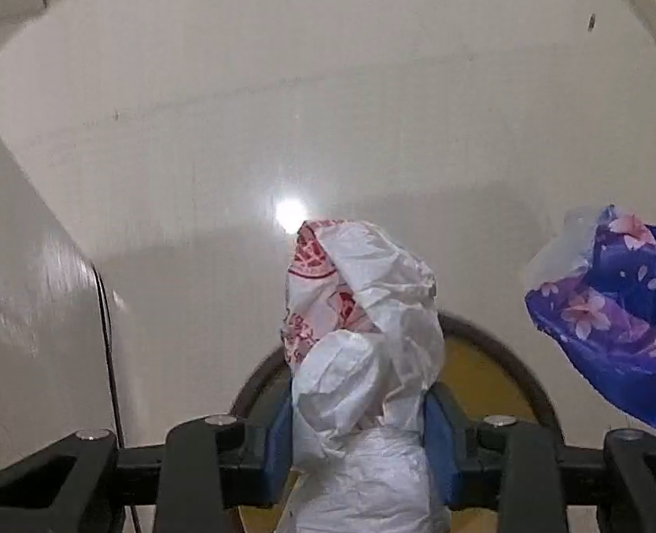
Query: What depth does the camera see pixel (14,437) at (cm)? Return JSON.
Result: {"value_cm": 33.0}
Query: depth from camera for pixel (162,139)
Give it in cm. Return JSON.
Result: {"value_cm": 79.7}
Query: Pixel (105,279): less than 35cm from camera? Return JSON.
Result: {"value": false}
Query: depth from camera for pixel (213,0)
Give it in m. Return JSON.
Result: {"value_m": 0.915}
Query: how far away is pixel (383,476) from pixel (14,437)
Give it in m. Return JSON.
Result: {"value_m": 0.303}
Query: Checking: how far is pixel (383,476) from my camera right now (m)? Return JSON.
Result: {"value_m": 0.126}
